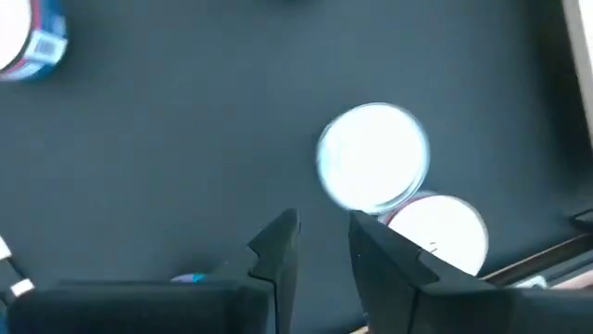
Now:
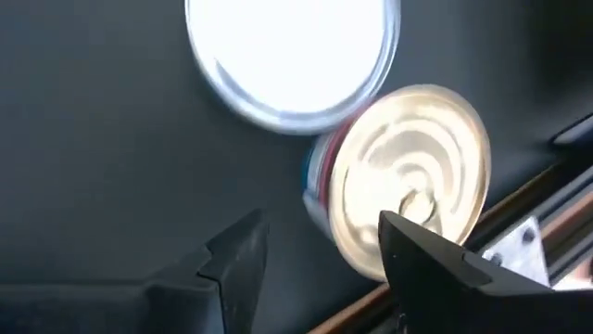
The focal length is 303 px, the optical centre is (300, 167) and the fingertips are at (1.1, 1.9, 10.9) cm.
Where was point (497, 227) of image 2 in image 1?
[511, 279]
